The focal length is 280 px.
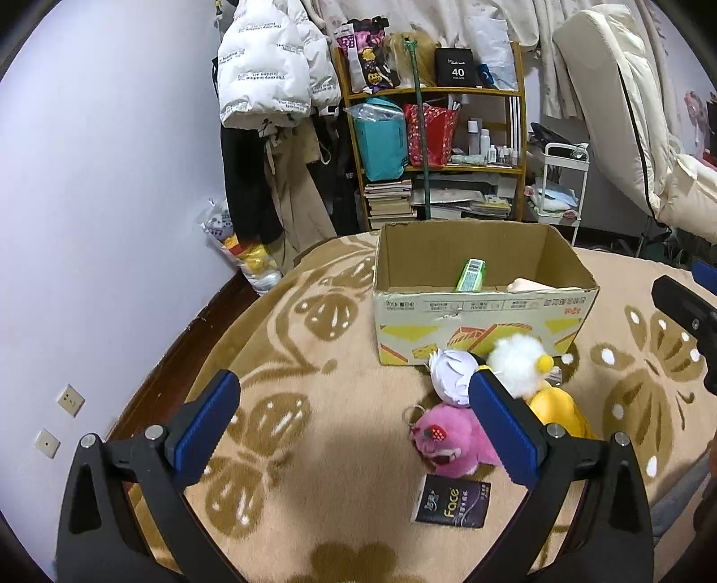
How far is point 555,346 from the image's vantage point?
263 mm

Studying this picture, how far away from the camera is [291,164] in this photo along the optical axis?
98.0 cm

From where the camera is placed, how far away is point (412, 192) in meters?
1.082

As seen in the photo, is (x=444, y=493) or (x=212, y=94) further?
(x=212, y=94)

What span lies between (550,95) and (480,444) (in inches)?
53.26

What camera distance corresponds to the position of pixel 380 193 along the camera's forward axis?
1.072m

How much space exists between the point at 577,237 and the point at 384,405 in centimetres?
156.7

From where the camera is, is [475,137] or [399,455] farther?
[475,137]

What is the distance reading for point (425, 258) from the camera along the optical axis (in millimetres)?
375

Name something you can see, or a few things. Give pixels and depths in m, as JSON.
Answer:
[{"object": "white fluffy plush", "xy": [520, 361], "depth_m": 0.204}, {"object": "white trolley", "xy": [559, 189], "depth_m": 0.853}, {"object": "lilac-and-white plush", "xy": [450, 374], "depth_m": 0.233}, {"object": "dark tissue pack", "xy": [453, 499], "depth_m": 0.173}, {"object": "green tissue pack", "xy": [471, 275], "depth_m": 0.332}, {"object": "yellow plush", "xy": [558, 411], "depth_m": 0.182}]

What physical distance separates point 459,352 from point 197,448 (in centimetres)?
24.1

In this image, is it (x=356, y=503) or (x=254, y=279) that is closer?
(x=356, y=503)

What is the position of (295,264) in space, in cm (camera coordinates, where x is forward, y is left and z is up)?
(115.7, 25.2, 12.0)

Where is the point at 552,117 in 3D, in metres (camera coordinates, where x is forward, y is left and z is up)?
(0.804, -0.888, 0.784)

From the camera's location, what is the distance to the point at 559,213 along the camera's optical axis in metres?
0.794

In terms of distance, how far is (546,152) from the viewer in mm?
682

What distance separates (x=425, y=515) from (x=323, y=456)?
12.0 centimetres

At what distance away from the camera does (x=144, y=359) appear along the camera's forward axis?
0.811 metres
